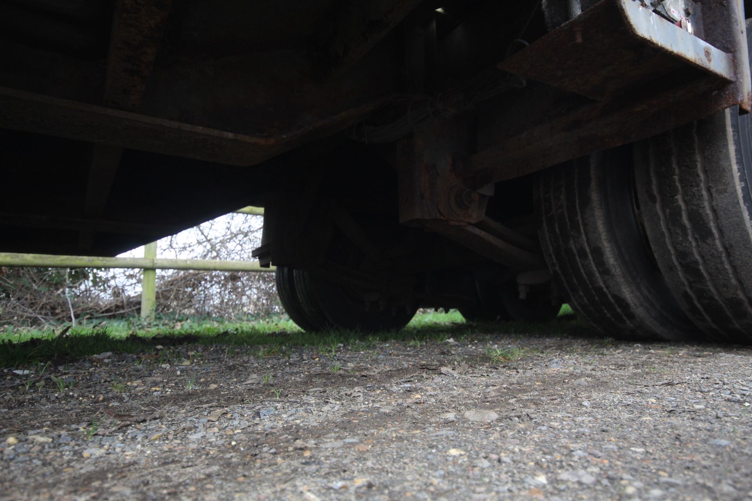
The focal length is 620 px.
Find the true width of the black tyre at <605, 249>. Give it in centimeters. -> Approximately 25.0 cm.
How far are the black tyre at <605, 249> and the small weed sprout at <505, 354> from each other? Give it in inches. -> Approximately 14.1 in.
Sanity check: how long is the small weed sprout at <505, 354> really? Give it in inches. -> Approximately 4.0 in.
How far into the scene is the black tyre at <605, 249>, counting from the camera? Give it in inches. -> Approximately 60.4 in.
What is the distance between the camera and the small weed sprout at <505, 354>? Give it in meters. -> Approximately 1.546 m.
